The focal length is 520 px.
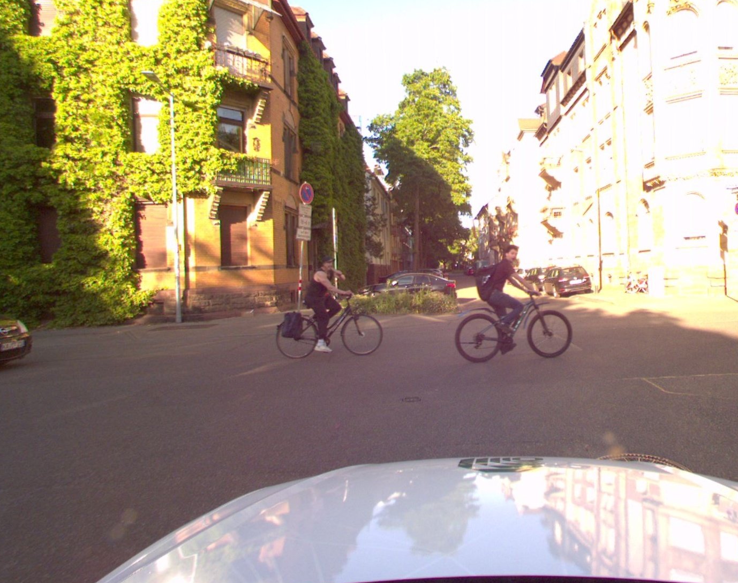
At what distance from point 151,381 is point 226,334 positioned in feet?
21.6

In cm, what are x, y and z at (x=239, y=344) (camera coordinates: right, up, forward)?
(-259, -109, 1228)

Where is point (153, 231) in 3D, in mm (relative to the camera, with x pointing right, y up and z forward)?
(-6487, 1971, 18647)

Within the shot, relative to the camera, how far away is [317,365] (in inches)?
341

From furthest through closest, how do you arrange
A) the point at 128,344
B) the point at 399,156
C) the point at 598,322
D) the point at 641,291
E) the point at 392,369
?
the point at 399,156, the point at 641,291, the point at 128,344, the point at 598,322, the point at 392,369

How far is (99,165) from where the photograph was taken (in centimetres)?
1824

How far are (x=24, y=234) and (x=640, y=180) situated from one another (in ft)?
72.5

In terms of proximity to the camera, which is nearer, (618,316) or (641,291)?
(618,316)

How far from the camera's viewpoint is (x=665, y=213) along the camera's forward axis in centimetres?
1808

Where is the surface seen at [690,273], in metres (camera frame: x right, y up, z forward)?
(12.01, 0.61, 17.28)

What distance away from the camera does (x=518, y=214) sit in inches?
2151

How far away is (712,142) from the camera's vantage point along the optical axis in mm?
16186

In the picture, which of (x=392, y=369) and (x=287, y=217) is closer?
(x=392, y=369)

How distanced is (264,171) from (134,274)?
16.7ft

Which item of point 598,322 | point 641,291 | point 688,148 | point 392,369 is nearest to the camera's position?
point 392,369

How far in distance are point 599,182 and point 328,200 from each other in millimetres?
14056

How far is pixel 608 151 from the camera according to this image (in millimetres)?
24145

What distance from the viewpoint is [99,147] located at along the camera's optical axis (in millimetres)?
18146

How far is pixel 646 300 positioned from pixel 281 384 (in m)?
15.1

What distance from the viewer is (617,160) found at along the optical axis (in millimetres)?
22570

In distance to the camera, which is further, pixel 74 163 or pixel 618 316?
pixel 74 163

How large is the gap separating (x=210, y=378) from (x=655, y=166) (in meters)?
17.7

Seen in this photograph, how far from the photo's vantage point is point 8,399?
813 cm
